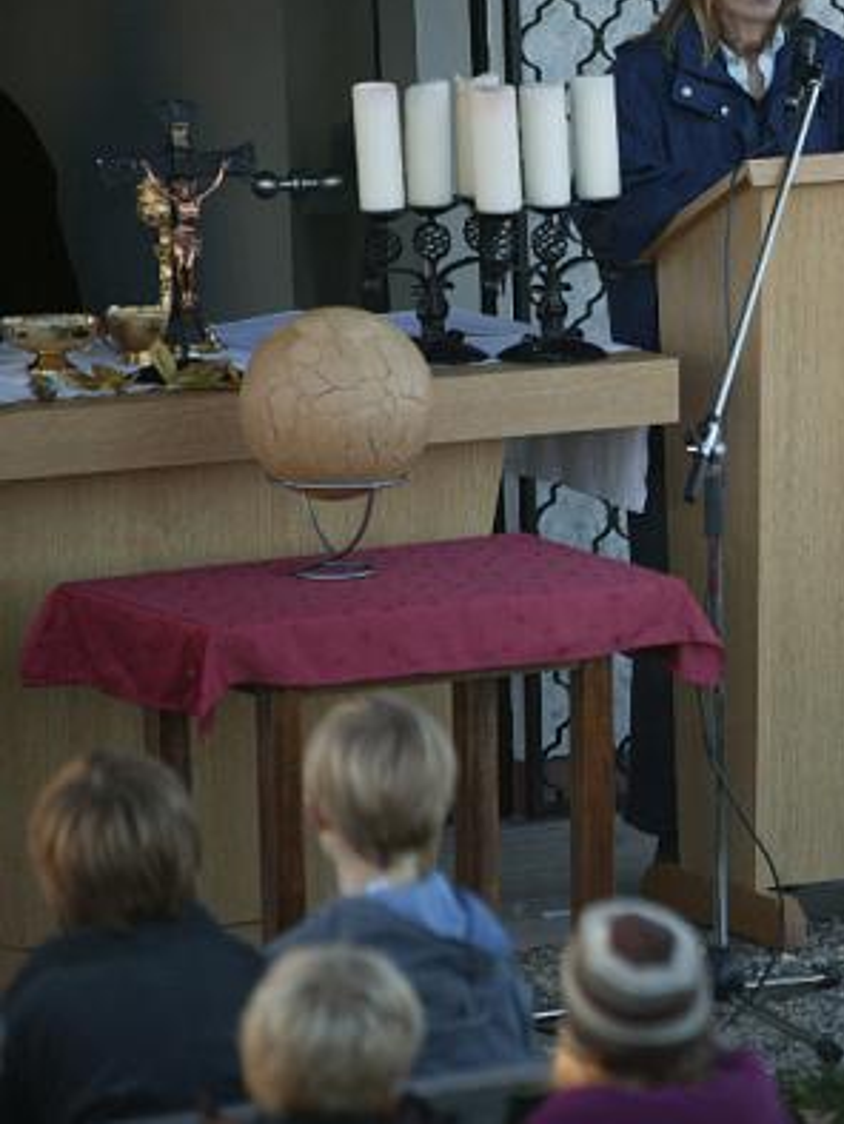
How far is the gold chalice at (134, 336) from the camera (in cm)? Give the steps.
Opposite edges: (101, 323), (166, 323)
Physical size ≈ 10.8 cm
Size in the image = 166 - 101 = 65 px
Focal length ≈ 7360 px
Depth = focal length · physical size / size in the image = 7360 · 10.8 / 65 = 1222.9 cm
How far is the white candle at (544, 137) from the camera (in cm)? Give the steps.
Opposite edges: (541, 82), (548, 209)
Physical size ≈ 21.3 cm
Size in the image = √((548 - 541)² + (209 - 82)²) = 127 px
Depth = focal length · physical size / size in the image = 7360 · 21.3 / 127 = 1234.4 cm
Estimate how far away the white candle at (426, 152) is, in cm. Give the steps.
Opposite edges: (427, 81), (431, 209)
Physical size ≈ 21.4 cm
Size in the image = √((431 - 427)² + (209 - 81)²) = 128 px
Depth = focal length · physical size / size in the image = 7360 · 21.4 / 128 = 1230.5 cm
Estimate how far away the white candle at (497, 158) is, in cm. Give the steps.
Opposite edges: (497, 83), (499, 216)
Physical size ≈ 21.9 cm
Size in the image = √((499 - 497)² + (216 - 83)²) = 133 px
Depth = focal length · physical size / size in the image = 7360 · 21.9 / 133 = 1211.9 cm
